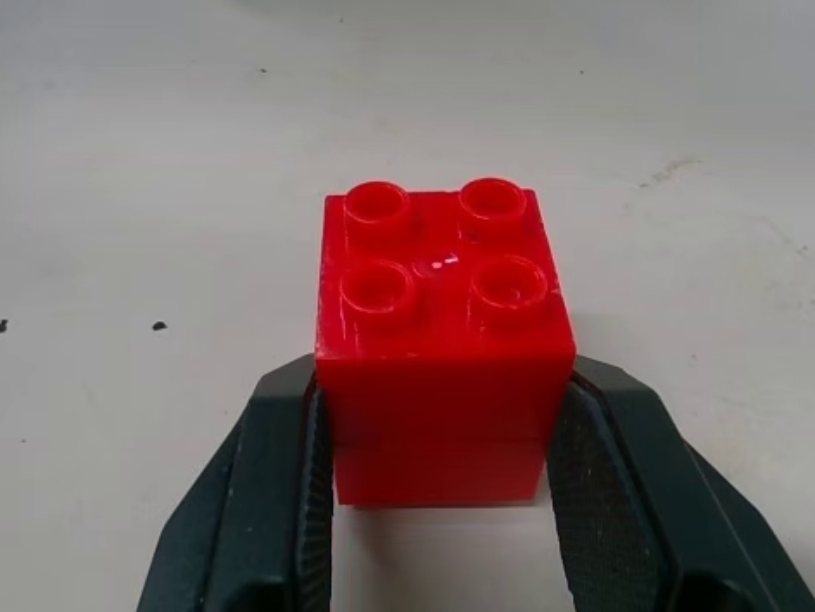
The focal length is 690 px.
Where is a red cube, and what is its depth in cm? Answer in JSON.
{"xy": [442, 341], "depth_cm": 7.9}
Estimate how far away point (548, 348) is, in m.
0.077
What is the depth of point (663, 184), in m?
0.146
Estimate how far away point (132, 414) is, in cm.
11.3
